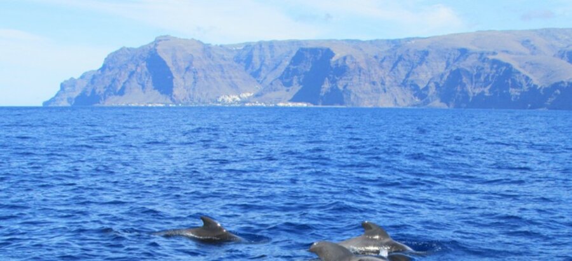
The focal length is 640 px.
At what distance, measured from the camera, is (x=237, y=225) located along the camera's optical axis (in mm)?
25422

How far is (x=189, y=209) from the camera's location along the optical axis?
28.6 metres

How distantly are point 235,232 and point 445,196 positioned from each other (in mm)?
13894

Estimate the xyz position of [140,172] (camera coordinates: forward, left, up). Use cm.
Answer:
(4106, 941, -269)

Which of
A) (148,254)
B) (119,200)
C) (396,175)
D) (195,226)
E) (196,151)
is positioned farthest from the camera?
(196,151)

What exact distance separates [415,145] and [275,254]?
51955mm

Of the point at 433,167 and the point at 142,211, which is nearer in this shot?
the point at 142,211

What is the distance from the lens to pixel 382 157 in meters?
55.3

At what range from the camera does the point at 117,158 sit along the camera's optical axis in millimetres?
49938

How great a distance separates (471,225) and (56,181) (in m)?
23.1

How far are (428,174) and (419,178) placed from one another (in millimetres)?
2247

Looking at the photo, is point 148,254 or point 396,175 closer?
point 148,254

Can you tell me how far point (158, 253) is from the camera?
816 inches

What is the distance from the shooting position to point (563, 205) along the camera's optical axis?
101 ft

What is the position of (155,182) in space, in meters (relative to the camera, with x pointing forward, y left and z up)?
(36.50, 7.49, -2.97)

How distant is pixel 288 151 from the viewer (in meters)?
59.2

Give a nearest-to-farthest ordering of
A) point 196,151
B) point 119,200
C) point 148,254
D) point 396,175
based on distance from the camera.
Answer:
point 148,254 < point 119,200 < point 396,175 < point 196,151

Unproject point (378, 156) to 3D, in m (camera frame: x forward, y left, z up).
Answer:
(55.88, -8.12, -2.32)

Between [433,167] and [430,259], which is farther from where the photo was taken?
[433,167]

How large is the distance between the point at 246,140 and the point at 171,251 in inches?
2109

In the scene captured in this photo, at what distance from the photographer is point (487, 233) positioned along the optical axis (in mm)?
24828

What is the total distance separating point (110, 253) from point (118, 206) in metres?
8.18

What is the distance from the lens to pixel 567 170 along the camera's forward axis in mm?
46688
